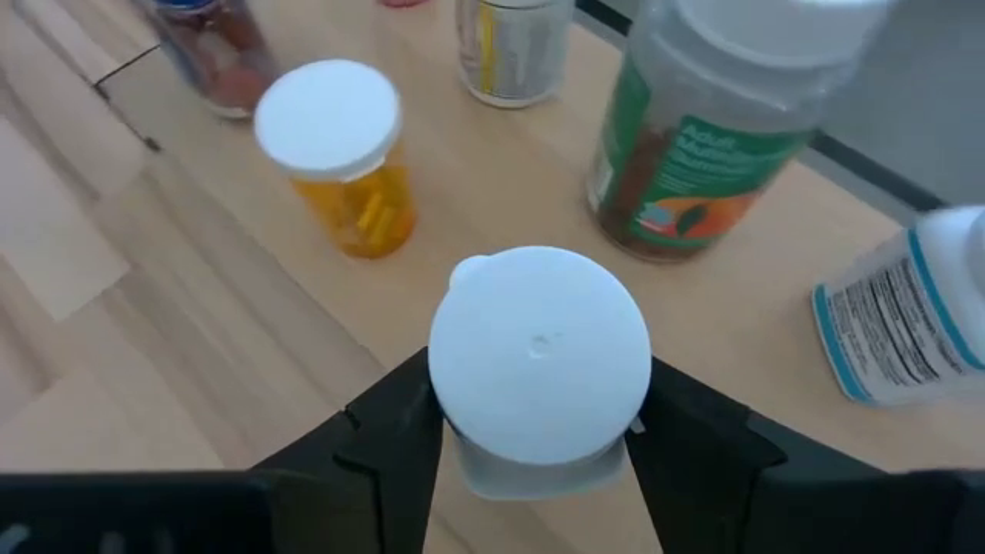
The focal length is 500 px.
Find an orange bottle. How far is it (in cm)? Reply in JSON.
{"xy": [327, 128], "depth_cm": 15.6}
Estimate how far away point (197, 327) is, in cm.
24.7
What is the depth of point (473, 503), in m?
0.21
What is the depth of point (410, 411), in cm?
7.5
